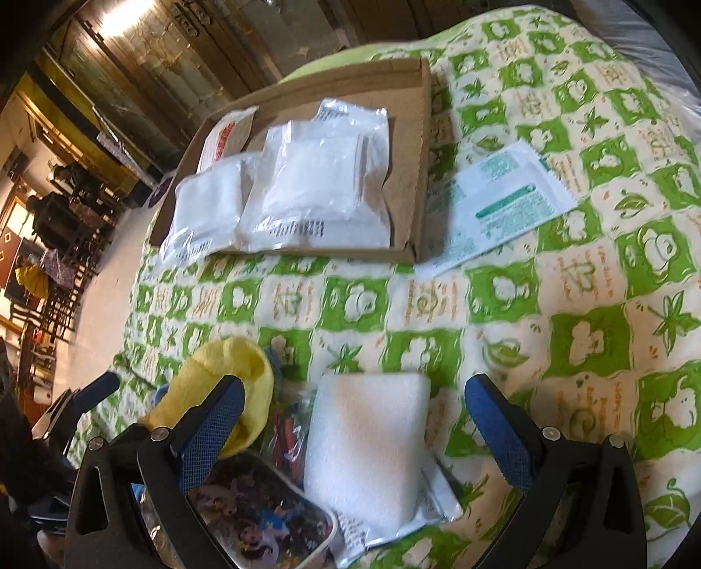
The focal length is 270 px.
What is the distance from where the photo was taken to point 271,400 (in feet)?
0.542

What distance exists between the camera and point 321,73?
0.210 m

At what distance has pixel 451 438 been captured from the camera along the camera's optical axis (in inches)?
4.81

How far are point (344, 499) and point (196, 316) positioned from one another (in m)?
0.195

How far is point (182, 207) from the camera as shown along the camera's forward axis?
0.212 metres

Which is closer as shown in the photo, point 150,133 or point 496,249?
point 496,249

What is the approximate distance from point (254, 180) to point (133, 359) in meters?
0.268

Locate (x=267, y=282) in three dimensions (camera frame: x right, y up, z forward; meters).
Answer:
(-0.066, 0.013, 0.196)

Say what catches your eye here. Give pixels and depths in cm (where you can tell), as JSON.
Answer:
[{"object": "printed sachet", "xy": [499, 201], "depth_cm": 14.9}, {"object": "cardboard tray", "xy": [418, 130]}, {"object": "yellow cloth", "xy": [207, 370], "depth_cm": 14.4}, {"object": "green patterned cloth", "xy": [591, 279]}]

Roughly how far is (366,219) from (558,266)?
124mm

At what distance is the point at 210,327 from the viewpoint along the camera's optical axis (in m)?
0.205

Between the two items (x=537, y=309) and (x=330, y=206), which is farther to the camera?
(x=330, y=206)

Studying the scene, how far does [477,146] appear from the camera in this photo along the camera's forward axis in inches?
6.59

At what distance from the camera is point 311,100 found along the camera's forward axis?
0.246 metres

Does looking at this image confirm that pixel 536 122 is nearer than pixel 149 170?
Yes

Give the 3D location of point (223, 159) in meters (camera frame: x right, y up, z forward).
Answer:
(-0.135, 0.144, 0.229)

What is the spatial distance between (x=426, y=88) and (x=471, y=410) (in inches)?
8.60

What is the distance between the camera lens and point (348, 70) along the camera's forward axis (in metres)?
0.203
